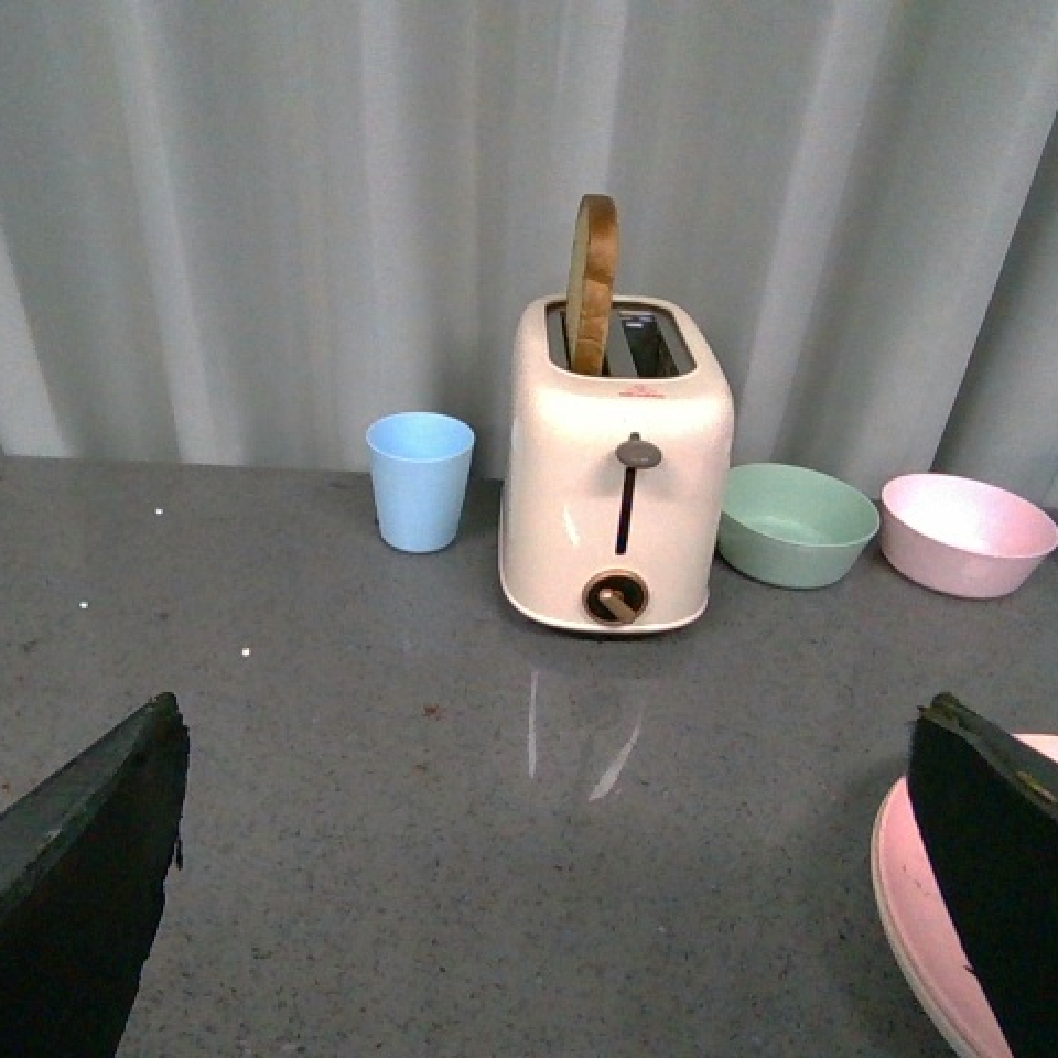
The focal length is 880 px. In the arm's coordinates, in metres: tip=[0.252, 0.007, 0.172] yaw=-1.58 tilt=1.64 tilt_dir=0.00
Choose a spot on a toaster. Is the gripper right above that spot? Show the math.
Toaster: pixel (613, 468)
Spot straight below the gripper: below the picture
Error right in the picture ~ 0.077 m
Error up in the picture ~ 0.379 m
Picture right, in the arm's axes = (cos(yaw), sin(yaw)) = (cos(-1.58), sin(-1.58)) = (-0.009, -1.000)
Picture up, in the arm's axes = (-sin(yaw), cos(yaw)) = (1.000, -0.009)
Move = error right * picture right + error up * picture up = 0.077 * (-0.009, -1.000) + 0.379 * (1.000, -0.009) = (0.378, -0.080) m
New position = tip + move = (0.252, 0.007) + (0.378, -0.080) = (0.630, -0.073) m
Length of the move = sqrt(0.378**2 + (-0.080)**2) = 0.386 m
Lined up (within 0.02 m)? 0.386 >= 0.02, so no
